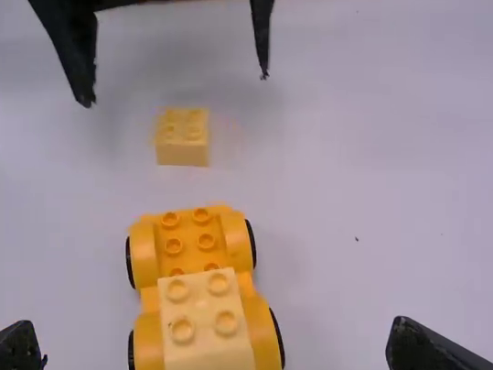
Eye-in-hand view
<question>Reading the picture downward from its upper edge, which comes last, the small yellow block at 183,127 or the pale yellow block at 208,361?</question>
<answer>the pale yellow block</answer>
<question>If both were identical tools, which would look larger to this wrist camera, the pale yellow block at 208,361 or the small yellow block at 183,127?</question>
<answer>the pale yellow block</answer>
